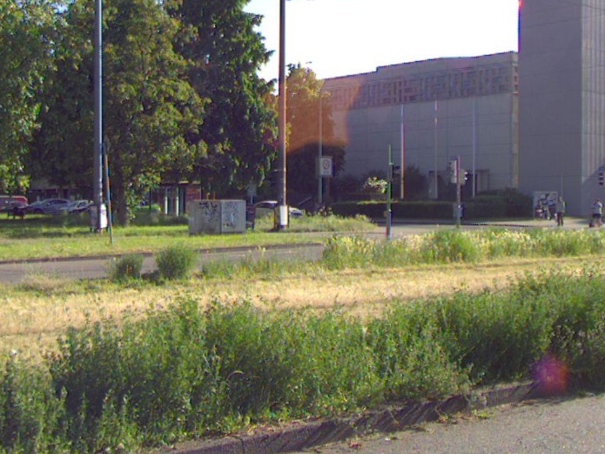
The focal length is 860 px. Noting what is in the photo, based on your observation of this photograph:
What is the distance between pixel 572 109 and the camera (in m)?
66.7

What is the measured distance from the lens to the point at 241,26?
5526 centimetres

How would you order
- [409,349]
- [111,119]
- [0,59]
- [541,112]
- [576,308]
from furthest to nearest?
1. [541,112]
2. [0,59]
3. [111,119]
4. [576,308]
5. [409,349]

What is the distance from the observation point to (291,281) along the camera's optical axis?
1299cm

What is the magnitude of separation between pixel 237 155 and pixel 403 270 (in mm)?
39402

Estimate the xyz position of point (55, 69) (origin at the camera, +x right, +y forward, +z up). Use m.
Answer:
(-15.13, 50.49, 9.25)

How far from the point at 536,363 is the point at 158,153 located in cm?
3053

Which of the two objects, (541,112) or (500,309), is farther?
(541,112)

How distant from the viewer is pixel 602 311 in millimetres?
7752

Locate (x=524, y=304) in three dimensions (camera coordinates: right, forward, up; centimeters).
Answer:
(185, 782, -63)

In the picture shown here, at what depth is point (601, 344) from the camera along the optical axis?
758 cm

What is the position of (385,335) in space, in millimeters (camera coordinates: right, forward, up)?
(622, 7051, -820)

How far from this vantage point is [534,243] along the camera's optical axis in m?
21.5

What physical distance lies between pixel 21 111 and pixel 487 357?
4066 cm

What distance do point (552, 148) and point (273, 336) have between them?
214ft

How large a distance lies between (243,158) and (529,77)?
86.1 ft

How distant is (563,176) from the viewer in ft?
221

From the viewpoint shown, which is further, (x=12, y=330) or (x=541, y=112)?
(x=541, y=112)

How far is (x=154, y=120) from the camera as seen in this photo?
121 feet

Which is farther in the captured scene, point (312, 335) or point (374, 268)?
point (374, 268)

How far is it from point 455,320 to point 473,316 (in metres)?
0.45

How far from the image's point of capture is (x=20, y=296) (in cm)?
1071

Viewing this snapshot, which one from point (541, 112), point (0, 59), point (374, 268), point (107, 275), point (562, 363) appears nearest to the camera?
point (562, 363)
